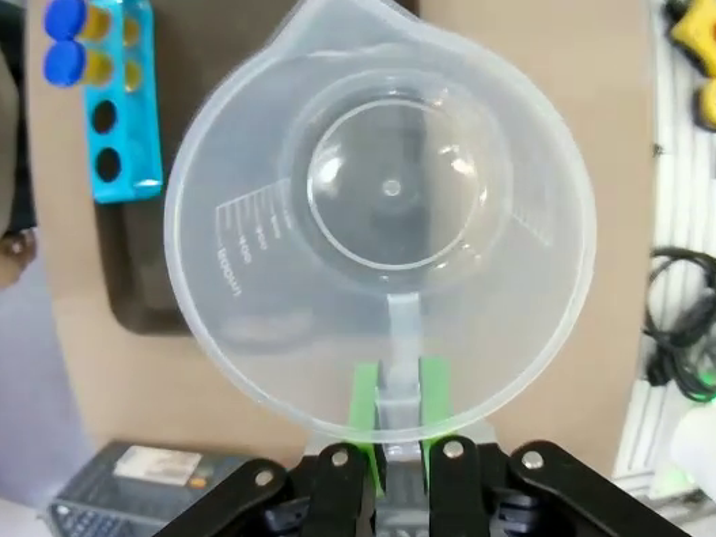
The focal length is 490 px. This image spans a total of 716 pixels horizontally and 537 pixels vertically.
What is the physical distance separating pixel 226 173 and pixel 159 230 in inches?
13.10

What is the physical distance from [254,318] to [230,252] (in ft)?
0.063

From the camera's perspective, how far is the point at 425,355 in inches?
5.67

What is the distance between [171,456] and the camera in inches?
18.37

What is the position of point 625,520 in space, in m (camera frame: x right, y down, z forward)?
(0.054, 0.051, 0.081)

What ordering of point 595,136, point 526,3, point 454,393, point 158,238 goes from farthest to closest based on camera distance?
point 158,238 → point 595,136 → point 526,3 → point 454,393

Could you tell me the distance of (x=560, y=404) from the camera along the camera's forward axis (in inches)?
17.90

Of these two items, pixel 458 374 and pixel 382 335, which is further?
pixel 382 335

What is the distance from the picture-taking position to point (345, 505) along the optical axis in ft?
0.308

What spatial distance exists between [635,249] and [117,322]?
0.505 m

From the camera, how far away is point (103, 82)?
32.4 cm

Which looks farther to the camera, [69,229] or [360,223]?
[69,229]

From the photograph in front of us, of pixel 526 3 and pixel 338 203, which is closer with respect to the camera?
pixel 338 203

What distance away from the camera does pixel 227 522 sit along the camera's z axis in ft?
0.298

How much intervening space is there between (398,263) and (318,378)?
0.288ft

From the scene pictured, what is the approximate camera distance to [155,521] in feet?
1.186

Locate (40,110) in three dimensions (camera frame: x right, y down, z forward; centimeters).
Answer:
(-31.2, -15.3, 39.6)

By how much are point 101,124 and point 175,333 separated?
0.194 m

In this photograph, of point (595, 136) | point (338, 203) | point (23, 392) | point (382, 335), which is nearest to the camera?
point (382, 335)

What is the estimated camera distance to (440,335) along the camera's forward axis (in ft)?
0.501

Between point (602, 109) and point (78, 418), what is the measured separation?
1.893 meters

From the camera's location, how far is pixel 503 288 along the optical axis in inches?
5.76

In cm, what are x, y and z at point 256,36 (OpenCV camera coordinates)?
(-8.5, -19.2, 37.2)
